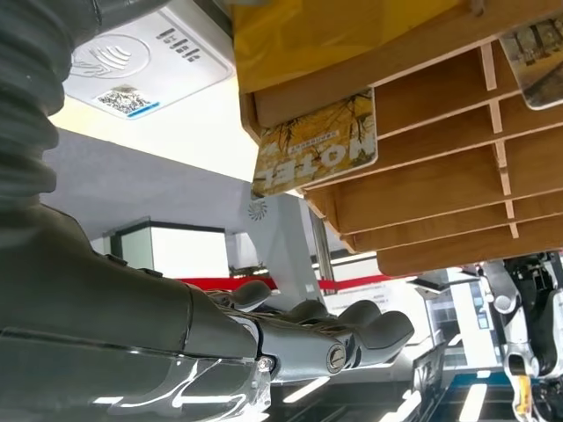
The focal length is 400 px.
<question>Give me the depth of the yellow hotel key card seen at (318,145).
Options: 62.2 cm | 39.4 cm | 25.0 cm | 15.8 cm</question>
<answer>15.8 cm</answer>
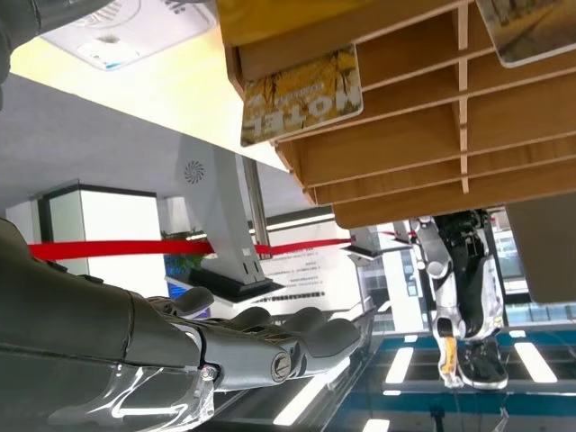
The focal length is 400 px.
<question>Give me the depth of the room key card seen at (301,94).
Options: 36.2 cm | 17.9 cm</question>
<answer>17.9 cm</answer>
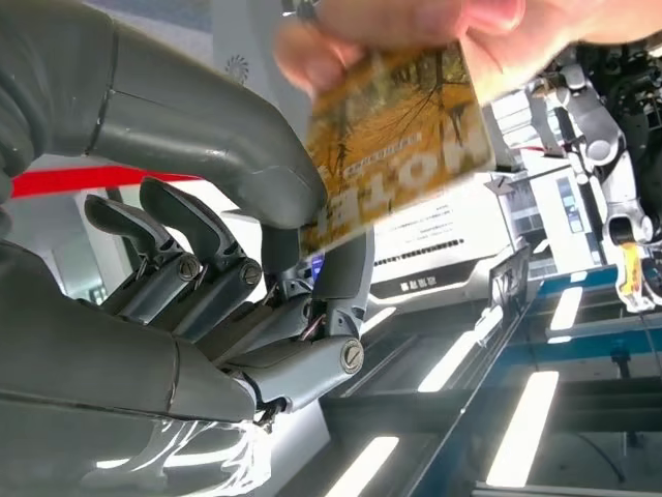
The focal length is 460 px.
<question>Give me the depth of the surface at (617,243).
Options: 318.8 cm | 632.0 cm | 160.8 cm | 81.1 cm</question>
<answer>160.8 cm</answer>
